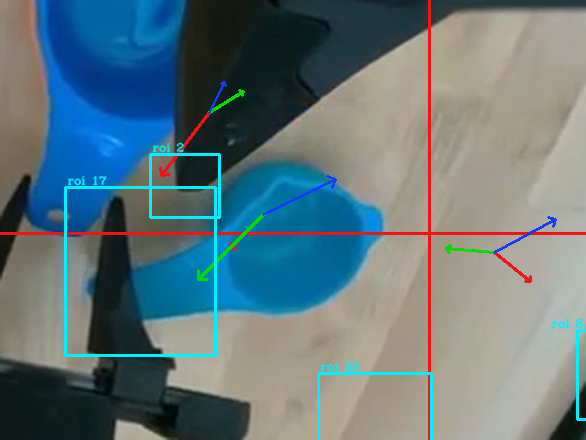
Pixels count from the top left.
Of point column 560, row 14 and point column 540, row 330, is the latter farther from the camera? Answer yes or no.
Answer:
yes
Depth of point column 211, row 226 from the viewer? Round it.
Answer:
15 in
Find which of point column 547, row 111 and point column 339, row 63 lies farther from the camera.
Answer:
point column 547, row 111
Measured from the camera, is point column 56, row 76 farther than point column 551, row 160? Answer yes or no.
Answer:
no
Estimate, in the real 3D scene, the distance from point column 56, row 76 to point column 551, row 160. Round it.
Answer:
11 in
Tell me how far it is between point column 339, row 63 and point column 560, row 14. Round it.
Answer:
14 in
